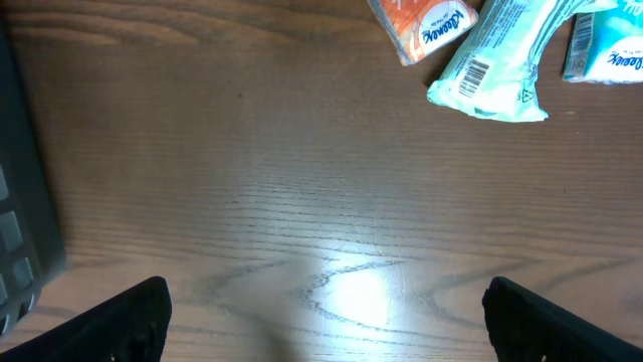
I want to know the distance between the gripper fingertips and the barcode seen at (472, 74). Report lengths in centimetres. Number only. 19.0
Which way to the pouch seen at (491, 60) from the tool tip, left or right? right
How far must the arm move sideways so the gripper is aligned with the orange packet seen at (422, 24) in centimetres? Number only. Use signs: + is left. -6.4
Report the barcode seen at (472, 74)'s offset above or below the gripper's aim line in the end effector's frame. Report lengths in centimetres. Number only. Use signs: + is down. -4.1
